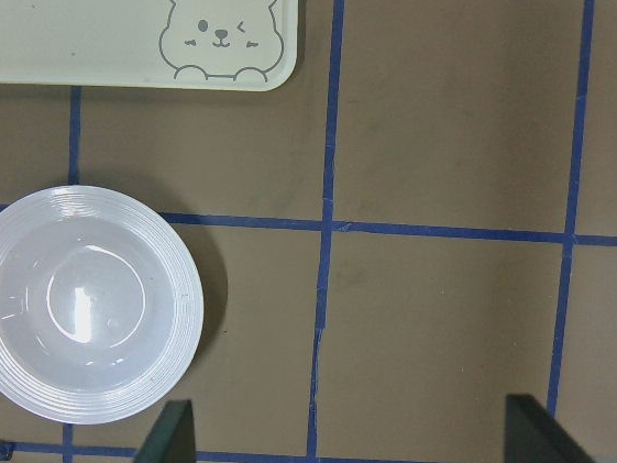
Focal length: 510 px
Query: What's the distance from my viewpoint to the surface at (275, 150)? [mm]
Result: 488 mm.
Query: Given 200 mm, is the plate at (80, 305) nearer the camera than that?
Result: No.
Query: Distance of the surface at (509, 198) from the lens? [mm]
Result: 494 mm.
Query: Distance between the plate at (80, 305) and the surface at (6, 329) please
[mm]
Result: 68 mm.
